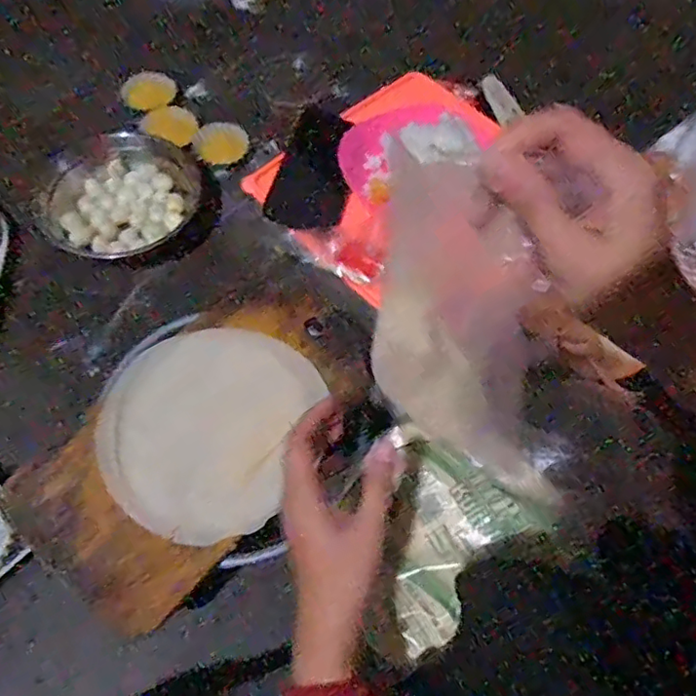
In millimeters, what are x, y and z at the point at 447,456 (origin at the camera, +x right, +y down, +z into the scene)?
(82, 89, 478)

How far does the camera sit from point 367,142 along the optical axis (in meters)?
0.687

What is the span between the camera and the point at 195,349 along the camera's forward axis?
0.541 m

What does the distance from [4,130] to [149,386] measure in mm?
449

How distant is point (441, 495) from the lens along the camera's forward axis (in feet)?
1.563

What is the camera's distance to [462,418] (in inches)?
18.62

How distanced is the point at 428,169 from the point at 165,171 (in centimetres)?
32.9

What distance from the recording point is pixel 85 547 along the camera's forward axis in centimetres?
46.3

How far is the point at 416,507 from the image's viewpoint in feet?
1.565

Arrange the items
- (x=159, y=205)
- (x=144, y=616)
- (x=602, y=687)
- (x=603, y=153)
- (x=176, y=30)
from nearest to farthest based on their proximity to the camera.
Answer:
(x=603, y=153)
(x=602, y=687)
(x=144, y=616)
(x=159, y=205)
(x=176, y=30)

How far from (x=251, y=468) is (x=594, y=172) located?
35.8 cm

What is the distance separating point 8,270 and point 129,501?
0.348 m

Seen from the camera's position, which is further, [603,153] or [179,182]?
[179,182]

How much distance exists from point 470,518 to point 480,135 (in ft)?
1.533

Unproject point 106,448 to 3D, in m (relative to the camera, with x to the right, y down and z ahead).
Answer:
(-0.203, 0.085, 0.491)

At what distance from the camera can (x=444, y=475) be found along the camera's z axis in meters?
0.479

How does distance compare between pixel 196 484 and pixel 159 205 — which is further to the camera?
pixel 159 205

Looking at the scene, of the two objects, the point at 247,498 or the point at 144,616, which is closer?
the point at 144,616

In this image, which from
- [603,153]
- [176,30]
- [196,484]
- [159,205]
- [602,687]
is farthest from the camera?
[176,30]

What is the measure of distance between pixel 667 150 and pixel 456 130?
23.5 cm

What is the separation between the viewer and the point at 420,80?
0.750 metres

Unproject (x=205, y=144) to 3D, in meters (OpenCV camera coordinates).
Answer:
(-0.189, -0.269, 0.773)

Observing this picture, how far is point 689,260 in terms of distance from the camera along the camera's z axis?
64.3 cm
